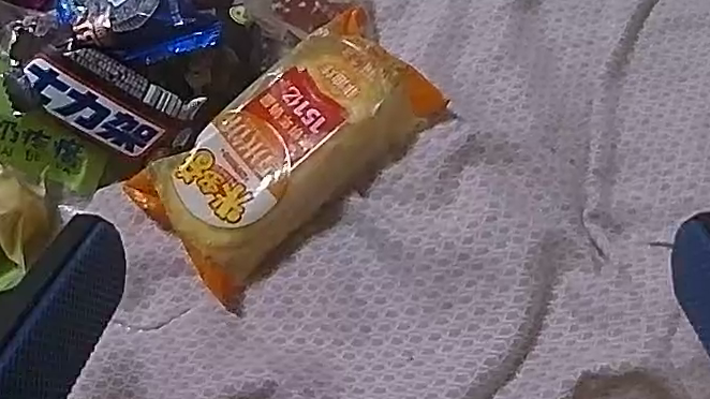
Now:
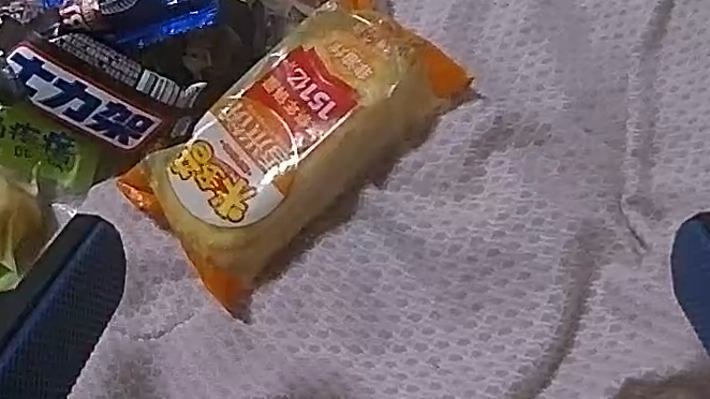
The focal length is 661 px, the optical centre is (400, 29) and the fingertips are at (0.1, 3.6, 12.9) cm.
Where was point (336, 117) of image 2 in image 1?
[326, 131]
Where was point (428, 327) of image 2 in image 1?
[404, 323]
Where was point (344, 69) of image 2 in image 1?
[334, 88]
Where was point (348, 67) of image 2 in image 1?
[337, 86]
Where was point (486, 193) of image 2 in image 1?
[458, 204]
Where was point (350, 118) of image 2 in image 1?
[338, 133]
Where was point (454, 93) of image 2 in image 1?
[432, 113]
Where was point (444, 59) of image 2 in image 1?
[424, 82]
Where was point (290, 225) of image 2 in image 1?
[281, 228]
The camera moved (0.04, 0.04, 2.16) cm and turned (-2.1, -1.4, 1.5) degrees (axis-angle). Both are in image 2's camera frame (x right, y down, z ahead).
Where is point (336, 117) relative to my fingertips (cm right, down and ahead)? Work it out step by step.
In image 1: (326, 131)
Lens distortion: small
With the camera's turn undone = (326, 131) rotated by (2.1, 1.4, -1.5) degrees = (345, 108)
Disparity in x = 345 - 336 = 9 px, too small to triangulate
Depth by eye ≈ 18.1 cm
Right of the camera = (x - centre x) * depth / focal length = (336 - 400) * 18.1 / 661 = -1.8 cm
Down from the camera = (y - centre y) * depth / focal length = (117 - 29) * 18.1 / 661 = 2.4 cm
From the fingertips = (right, down, depth) - fingertips = (-1.8, 2.4, 18.1) - (0.1, 3.6, 12.9) = (-1.9, -1.2, 5.2) cm
Between the fingers? no
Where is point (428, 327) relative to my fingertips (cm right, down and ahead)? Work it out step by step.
In image 1: (404, 323)
Lens distortion: large, but it has little effect on this depth
With the camera's turn undone = (404, 323) rotated by (2.1, 1.4, -1.5) degrees = (427, 294)
Disparity in y = 294 - 327 = -33 px
Pixels from centre = 294 - 29 = 265 px
Depth = (focal length * move down - pixels from centre * move ahead) / disparity = (661 * 0.04 - 265 * 2.16) / (-33) = (26.44 - 572.4) / (-33) = -545.96 / (-33) = 16.5 cm
Right of the camera ≈ 0.7 cm
Down from the camera ≈ 8.0 cm
From the fingertips = (right, down, depth) - fingertips = (0.7, 8.0, 16.5) - (0.1, 3.6, 12.9) = (0.6, 4.4, 3.6) cm
Between the fingers? no
